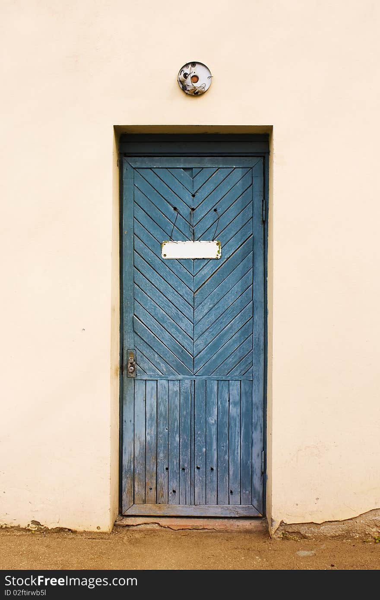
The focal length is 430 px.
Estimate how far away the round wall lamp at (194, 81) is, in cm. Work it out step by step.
Edge pixels: (177, 79), (211, 79)
Real span ≈ 22.6 cm
Span in the image = 211 − 177 = 34 px
Depth = focal length × real span ÷ span in the image = 430 × 22.6 ÷ 34 = 285.8 cm
